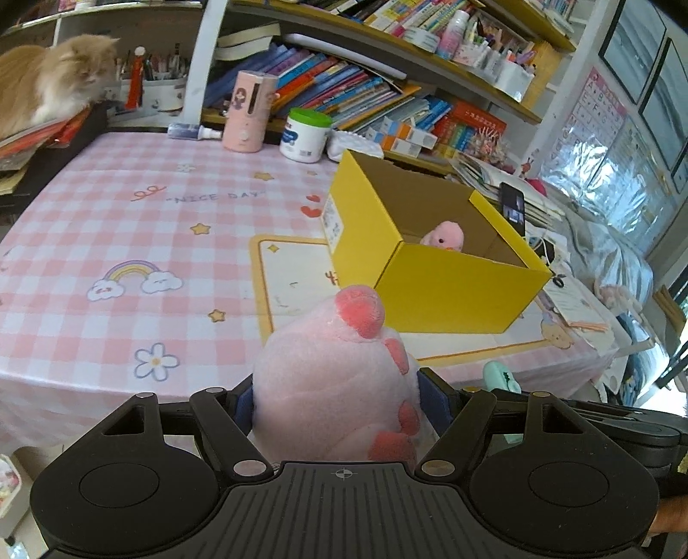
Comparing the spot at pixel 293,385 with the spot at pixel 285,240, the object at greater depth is the spot at pixel 285,240.
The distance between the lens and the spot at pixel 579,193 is 1435 mm.
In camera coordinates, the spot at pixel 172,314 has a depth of 271 mm.
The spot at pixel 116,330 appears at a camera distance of 235 mm.
